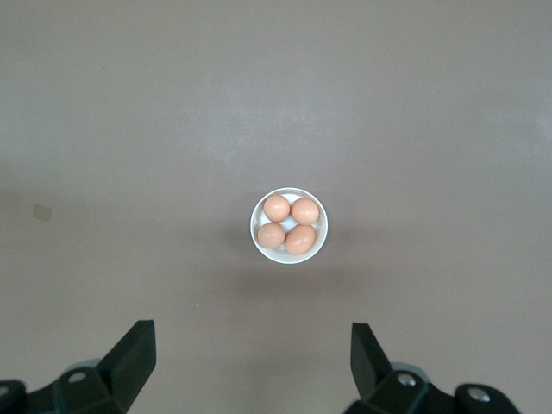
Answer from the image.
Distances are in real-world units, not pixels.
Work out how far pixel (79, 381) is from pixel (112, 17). approximately 58.0 cm
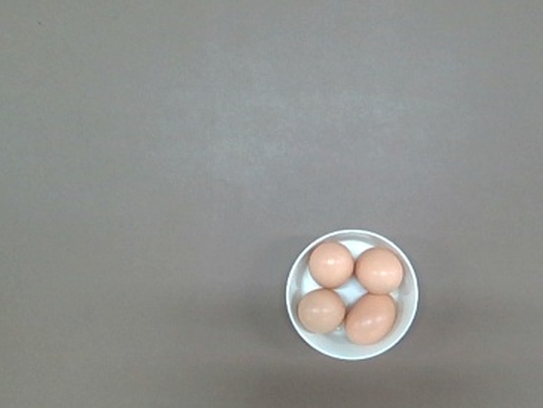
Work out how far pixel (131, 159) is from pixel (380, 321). approximately 28.2 cm
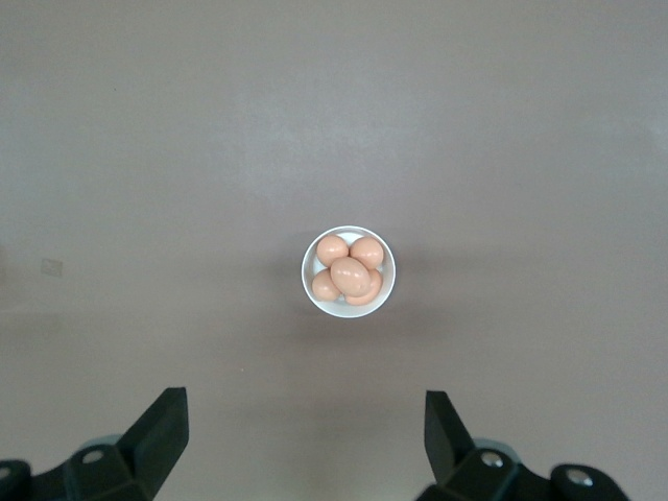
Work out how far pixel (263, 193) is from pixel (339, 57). approximately 20.1 cm
